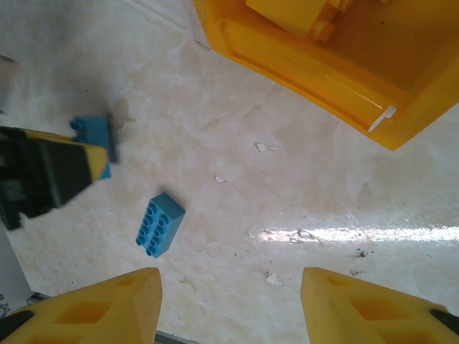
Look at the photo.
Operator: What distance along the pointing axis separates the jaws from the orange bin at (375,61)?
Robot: about 9.6 cm
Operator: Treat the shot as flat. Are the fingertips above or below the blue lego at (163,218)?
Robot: below
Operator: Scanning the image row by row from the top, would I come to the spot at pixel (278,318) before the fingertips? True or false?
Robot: false
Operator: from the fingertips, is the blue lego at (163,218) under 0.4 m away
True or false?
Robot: true
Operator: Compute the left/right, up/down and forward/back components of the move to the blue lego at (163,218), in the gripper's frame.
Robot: 6.2 cm to the left / 7.8 cm down / 15.1 cm forward
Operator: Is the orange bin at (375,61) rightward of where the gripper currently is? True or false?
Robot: true
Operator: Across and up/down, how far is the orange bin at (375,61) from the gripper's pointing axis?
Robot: 8.0 cm to the right / 6.2 cm up
